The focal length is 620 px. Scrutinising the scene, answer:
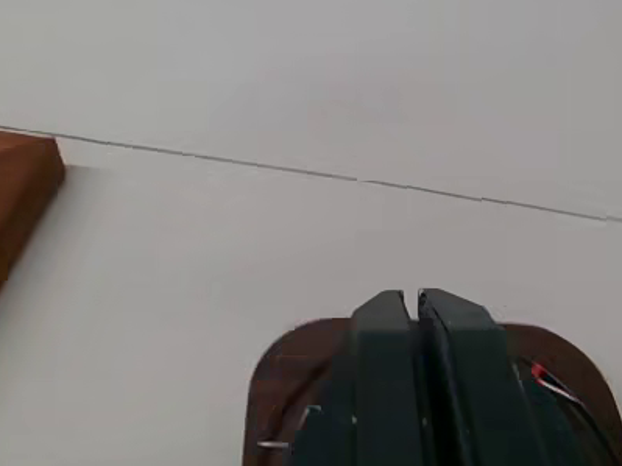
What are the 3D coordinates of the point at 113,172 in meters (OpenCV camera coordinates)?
(-0.066, -0.020, 0.211)

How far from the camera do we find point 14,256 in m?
0.183

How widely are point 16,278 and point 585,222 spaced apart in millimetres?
190

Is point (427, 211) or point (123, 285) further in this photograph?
point (427, 211)

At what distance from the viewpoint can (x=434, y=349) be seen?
0.074 metres

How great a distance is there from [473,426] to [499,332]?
0.57 inches

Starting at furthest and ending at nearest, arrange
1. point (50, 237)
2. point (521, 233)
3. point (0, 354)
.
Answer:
point (521, 233) → point (50, 237) → point (0, 354)

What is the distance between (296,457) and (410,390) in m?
0.014

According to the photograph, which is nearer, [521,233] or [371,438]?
[371,438]

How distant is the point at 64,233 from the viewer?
0.192 m

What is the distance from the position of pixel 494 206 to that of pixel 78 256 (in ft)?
0.463

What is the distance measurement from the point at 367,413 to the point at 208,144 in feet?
0.580

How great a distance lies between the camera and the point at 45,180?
0.647 feet

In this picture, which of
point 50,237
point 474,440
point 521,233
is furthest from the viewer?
point 521,233

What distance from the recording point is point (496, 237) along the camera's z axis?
21.0 cm

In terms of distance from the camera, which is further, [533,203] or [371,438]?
[533,203]

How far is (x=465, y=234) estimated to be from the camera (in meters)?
0.210

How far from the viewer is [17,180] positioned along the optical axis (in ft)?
0.613

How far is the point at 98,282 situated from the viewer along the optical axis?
0.592 ft

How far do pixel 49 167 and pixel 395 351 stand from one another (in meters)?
0.160

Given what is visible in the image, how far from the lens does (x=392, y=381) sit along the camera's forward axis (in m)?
0.067

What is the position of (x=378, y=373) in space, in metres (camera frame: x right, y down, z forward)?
(0.008, 0.016, 0.068)

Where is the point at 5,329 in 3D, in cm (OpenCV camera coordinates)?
(-8.2, 2.6, 16.9)
